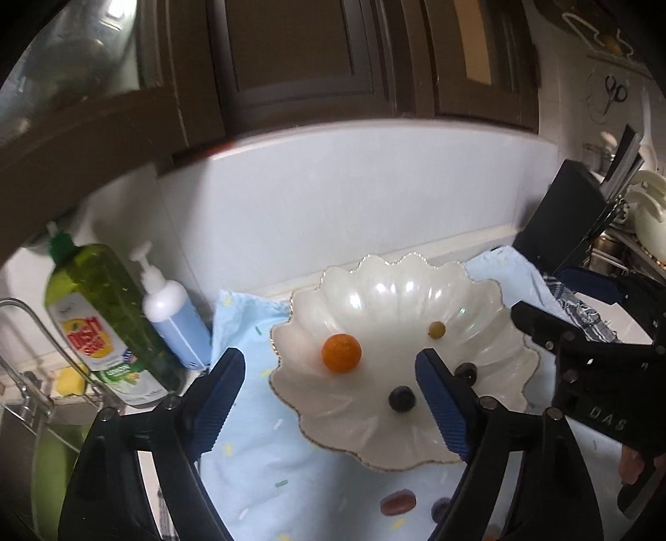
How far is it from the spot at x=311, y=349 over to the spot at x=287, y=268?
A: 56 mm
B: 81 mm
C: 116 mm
C: 116 mm

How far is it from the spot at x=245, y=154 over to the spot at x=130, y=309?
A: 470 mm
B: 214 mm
B: 214 mm

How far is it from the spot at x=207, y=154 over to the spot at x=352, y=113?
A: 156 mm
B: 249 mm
B: 249 mm

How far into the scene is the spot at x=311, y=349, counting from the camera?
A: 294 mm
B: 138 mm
A: 294 mm

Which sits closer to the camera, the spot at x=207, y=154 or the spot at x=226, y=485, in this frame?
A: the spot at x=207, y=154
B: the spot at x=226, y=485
B: the spot at x=226, y=485

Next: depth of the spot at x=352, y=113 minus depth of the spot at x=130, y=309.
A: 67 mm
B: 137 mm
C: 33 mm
B: 137 mm

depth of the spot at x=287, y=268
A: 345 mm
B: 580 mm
A: 345 mm

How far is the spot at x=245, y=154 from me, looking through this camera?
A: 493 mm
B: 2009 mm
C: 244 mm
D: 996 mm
C: 244 mm

